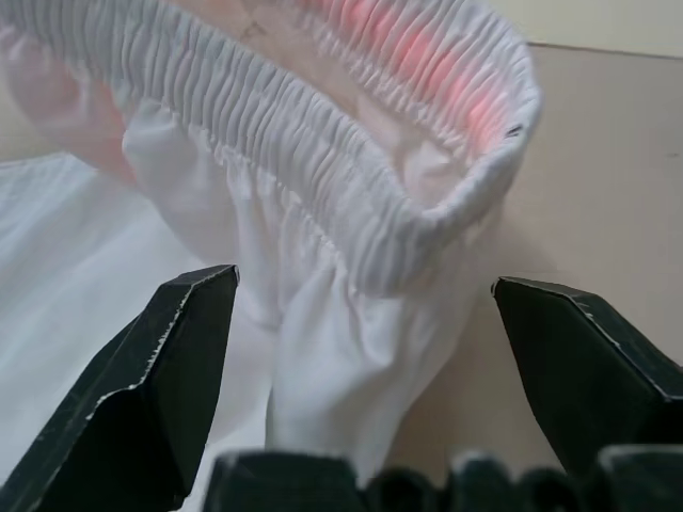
the spot at pixel <506, 304> farther than the spot at pixel <186, 302> by ... 0.022 meters.
the spot at pixel <88, 186> farther than the spot at pixel <270, 112> by ... 0.086 meters.
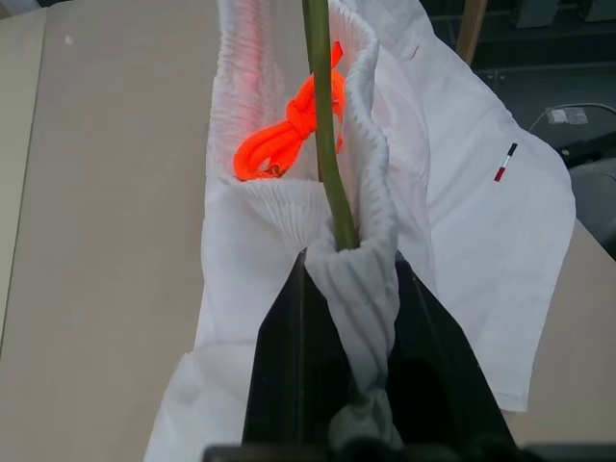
the spot at pixel <528, 368> farther than the spot at pixel <374, 367> by ... 0.126 meters.
the spot at pixel <542, 270> farther than the spot at pixel <367, 249> by ... 0.150 meters.
